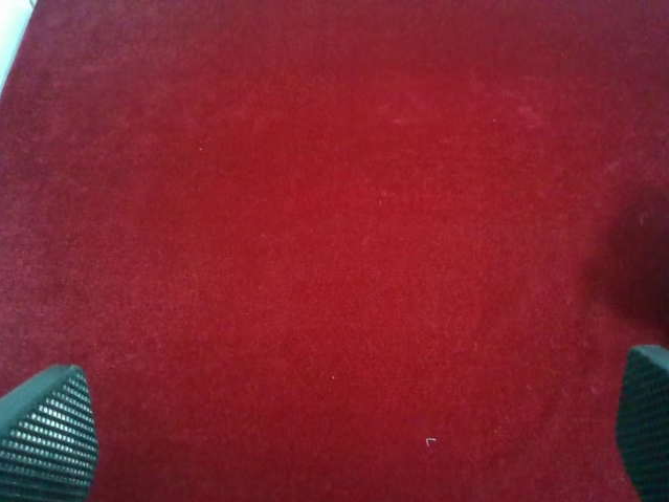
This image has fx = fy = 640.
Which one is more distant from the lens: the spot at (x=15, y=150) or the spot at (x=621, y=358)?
The spot at (x=15, y=150), by depth.
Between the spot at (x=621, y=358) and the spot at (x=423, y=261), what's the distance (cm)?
Estimated: 13.1 centimeters.
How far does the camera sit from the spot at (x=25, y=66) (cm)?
It's roughly 53.0 centimeters from the lens.
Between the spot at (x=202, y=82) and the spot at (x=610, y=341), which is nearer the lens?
The spot at (x=610, y=341), by the look of it.
